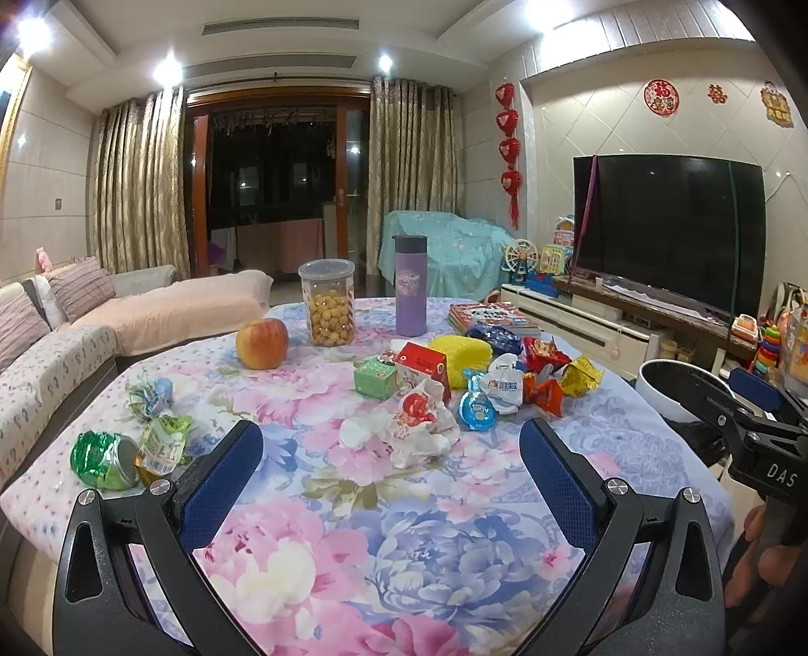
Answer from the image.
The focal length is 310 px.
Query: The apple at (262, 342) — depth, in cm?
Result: Maybe 46.1 cm.
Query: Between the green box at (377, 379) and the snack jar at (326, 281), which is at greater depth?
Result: The snack jar, it's more distant.
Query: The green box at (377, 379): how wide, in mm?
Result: 63 mm wide.
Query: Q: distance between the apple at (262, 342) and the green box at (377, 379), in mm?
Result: I get 202 mm.
